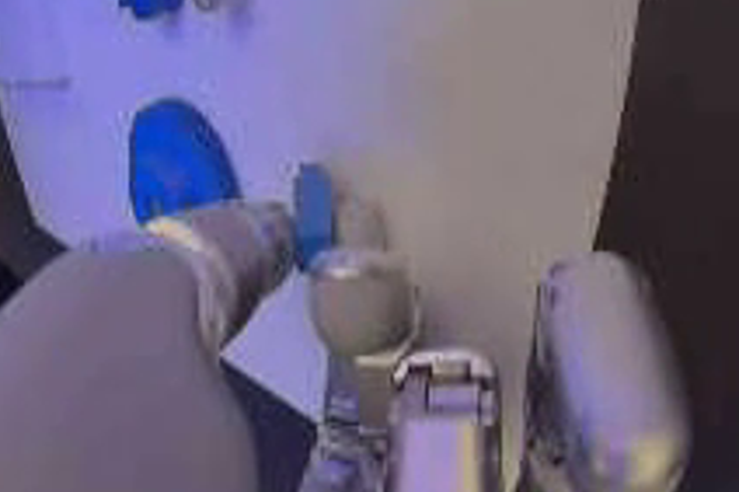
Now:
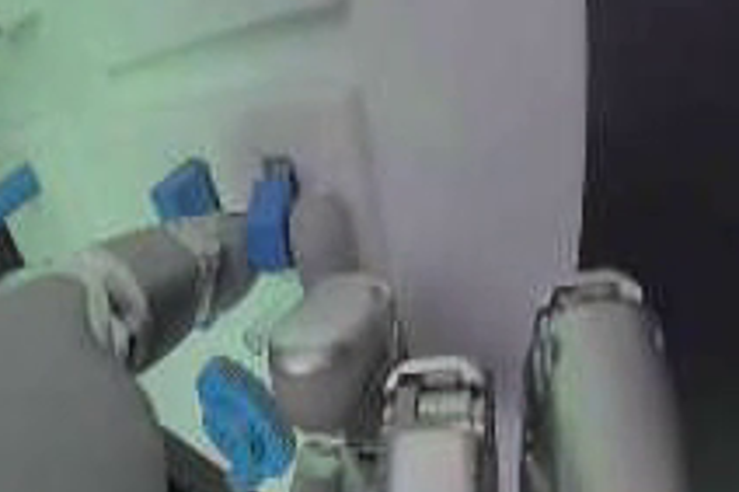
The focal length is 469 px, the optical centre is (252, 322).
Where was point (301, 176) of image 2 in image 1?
out of view
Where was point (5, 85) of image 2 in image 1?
out of view
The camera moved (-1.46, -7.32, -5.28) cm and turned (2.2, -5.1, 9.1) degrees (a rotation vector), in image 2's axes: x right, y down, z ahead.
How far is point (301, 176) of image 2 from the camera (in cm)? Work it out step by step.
In image 1: out of view, so can't triangulate
Estimated depth: about 12.7 cm
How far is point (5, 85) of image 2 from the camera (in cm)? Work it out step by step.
In image 1: out of view, so can't triangulate
Estimated depth: about 24.0 cm
